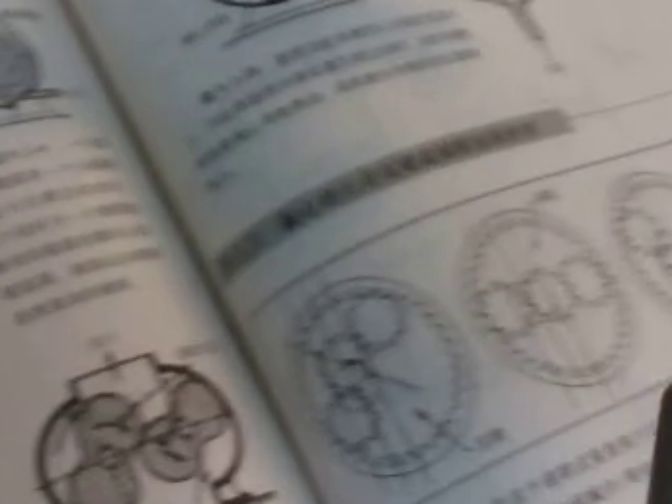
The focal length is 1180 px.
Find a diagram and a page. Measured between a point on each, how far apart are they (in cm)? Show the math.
Diagram: at (143, 452), depth ≈ 21.7 cm
Page: at (524, 133), depth ≈ 26.3 cm
Difference in the image plane ≈ 9.9 cm
Depth difference = 26.3 − 21.7 = 4.6 cm
Distance = √(difference in the image plane² + depth difference²) = √(9.9² + 4.6²) = 10.9 cm
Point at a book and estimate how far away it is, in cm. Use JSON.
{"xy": [243, 116], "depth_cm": 24.6}
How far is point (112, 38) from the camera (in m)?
0.26
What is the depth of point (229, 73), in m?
0.25
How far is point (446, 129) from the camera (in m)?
0.26
